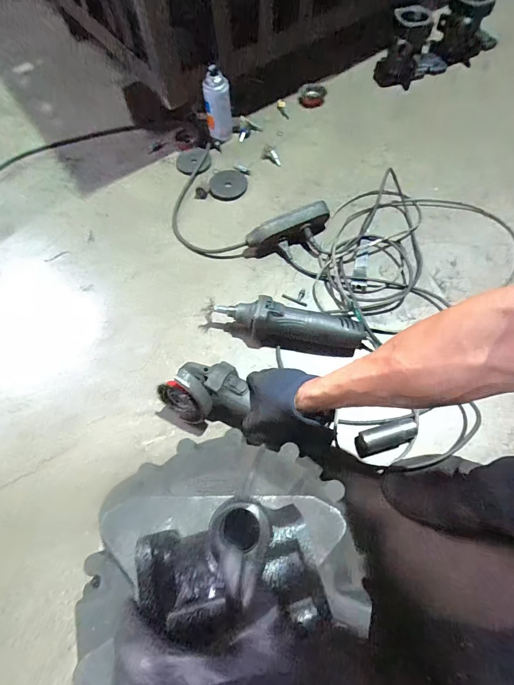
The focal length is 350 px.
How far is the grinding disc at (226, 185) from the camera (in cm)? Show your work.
Endpoints: (208, 185), (248, 185)
Real span ≈ 9.4 cm
Span in pixels = 248 - 208 = 40 px
Distance = focal length · real span / span in pixels = 350 · 9.4 / 40 = 82.2 cm
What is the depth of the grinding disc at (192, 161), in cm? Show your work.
Endpoints: (175, 161), (211, 161)
Real span ≈ 9.2 cm
Span in pixels = 211 - 175 = 36 px
Distance = focal length · real span / span in pixels = 350 · 9.2 / 36 = 89.4 cm
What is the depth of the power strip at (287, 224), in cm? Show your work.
Endpoints: (247, 244), (330, 212)
Real span ≈ 18.7 cm
Span in pixels = √((330 - 247)² + (244 - 212)²) = 89 px
Distance = focal length · real span / span in pixels = 350 · 18.7 / 89 = 73.5 cm
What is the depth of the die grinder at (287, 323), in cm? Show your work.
Endpoints: (208, 307), (361, 347)
Real span ≈ 28.8 cm
Span in pixels = √((361 - 208)² + (347 - 307)²) = 158 px
Distance = focal length · real span / span in pixels = 350 · 28.8 / 158 = 63.8 cm
